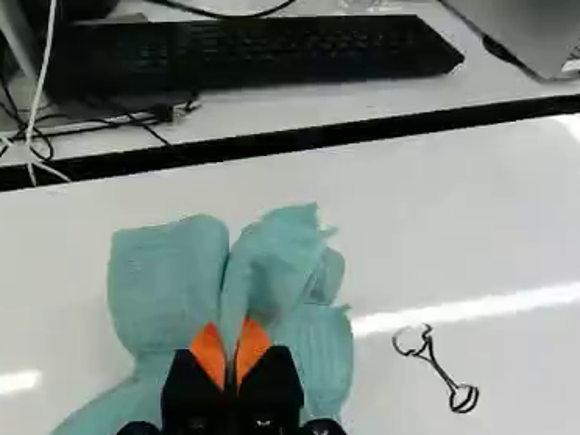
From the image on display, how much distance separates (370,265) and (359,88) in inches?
9.12

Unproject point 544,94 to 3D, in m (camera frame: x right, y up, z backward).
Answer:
(0.276, 0.131, -0.478)

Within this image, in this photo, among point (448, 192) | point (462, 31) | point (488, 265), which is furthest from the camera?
point (462, 31)

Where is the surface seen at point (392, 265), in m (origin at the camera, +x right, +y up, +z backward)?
(0.079, -0.039, -0.306)

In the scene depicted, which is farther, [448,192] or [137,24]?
[137,24]

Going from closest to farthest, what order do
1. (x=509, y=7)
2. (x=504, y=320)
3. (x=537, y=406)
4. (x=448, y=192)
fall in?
(x=537, y=406) < (x=504, y=320) < (x=448, y=192) < (x=509, y=7)

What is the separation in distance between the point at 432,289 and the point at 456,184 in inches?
4.79

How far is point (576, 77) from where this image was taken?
19.84 inches

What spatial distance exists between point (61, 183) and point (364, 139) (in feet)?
0.992

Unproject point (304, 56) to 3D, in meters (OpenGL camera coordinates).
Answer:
(0.012, 0.167, -0.429)

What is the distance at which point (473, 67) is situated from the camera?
50.0 centimetres

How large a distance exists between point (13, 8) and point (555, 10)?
1.702 ft

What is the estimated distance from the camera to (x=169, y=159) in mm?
363

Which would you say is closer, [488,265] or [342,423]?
[342,423]

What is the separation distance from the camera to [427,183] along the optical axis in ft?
1.222

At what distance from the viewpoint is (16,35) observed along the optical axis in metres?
0.300

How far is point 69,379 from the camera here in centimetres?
20.8

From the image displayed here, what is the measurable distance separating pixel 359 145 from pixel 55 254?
29.7cm

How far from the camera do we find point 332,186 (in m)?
0.356

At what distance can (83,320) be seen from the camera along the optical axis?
235 millimetres

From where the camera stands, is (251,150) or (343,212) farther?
(251,150)

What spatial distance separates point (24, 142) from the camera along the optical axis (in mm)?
331

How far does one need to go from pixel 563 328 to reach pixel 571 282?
1.77 inches
